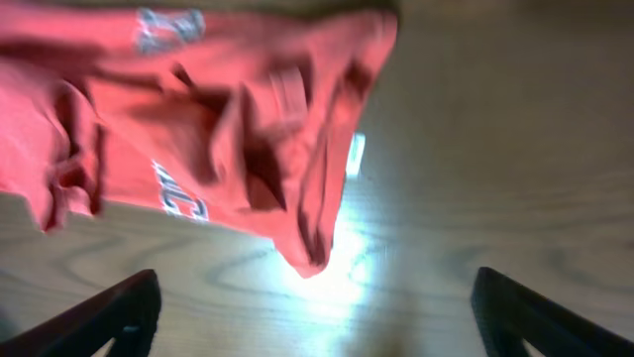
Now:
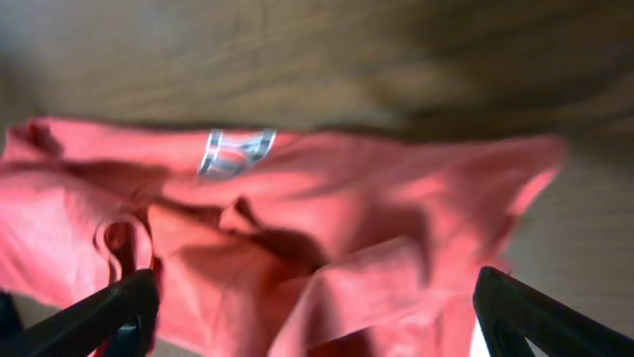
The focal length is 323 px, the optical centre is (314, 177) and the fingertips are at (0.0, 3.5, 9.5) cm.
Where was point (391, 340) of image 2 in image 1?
[294, 153]
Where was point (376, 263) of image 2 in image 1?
[279, 79]
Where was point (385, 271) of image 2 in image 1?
[284, 84]
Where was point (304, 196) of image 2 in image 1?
[227, 57]
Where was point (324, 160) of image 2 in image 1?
[243, 29]
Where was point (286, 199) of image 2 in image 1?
[214, 62]
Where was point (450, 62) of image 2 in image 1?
out of view
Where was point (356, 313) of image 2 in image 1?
[269, 113]
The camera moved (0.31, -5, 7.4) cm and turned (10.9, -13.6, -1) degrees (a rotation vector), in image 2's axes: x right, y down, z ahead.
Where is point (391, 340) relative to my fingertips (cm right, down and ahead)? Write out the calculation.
Same point in image 1: (294, 153)
Lens distortion: small
Corrected for the turn = (294, 153) rotated by (-10.9, 13.6, 1) degrees = (371, 215)
Shift in y = 215 - 340 = -125 px
Pixels from centre = 215 - 177 = 38 px
Depth = (focal length · move down - pixels from centre · move ahead) / shift = (323 · (-5) - 38 · 7.4) / (-125) = (-1615 - 281.2) / (-125) = -1896.2 / (-125) = 15.2 cm
Right of the camera ≈ 3.7 cm
Down from the camera ≈ 7.8 cm
Offset = (right, down, depth) - fingertips = (3.7, 7.8, 15.2) - (0.0, 3.5, 9.5) = (3.7, 4.3, 5.7) cm
If I closed now, would that point be between the fingertips? no
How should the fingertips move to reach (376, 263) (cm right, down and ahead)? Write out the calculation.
Same point in image 1: (279, 79)
Lens distortion: small
Corrected for the turn = (279, 79) rotated by (-10.9, 13.6, 1) degrees = (357, 143)
Shift in y = 143 - 263 = -120 px
Pixels from centre = 143 - 177 = -34 px
Depth = (focal length · move down - pixels from centre · move ahead) / shift = (323 · (-5) - (-34) · 7.4) / (-120) = (-1615 - (-251.6)) / (-120) = -1363.4 / (-120) = 11.4 cm
Right of the camera = (x - centre x) · depth / focal length = (376 - 314) · 11.4 / 323 = 2.2 cm
Down from the camera = (y - centre y) · depth / focal length = (263 - 177) · 11.4 / 323 = 3.0 cm
Offset = (right, down, depth) - fingertips = (2.2, 3.0, 11.4) - (0.0, 3.5, 9.5) = (2.2, -0.5, 1.9) cm
If I closed now, would that point be between the fingertips? no
